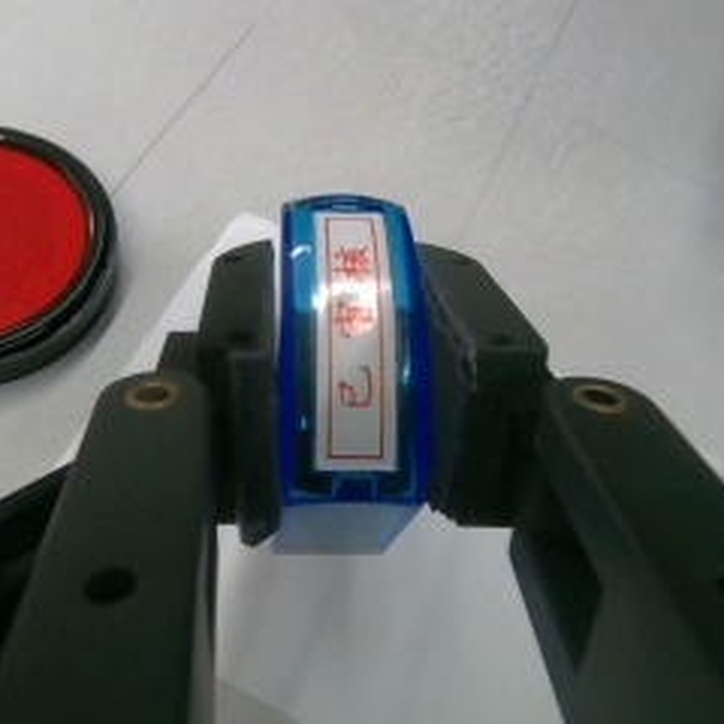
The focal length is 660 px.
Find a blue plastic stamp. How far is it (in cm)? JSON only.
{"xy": [351, 327], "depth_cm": 8.3}
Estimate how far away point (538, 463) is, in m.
0.08
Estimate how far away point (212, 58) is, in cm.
20.6
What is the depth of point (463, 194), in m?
0.20
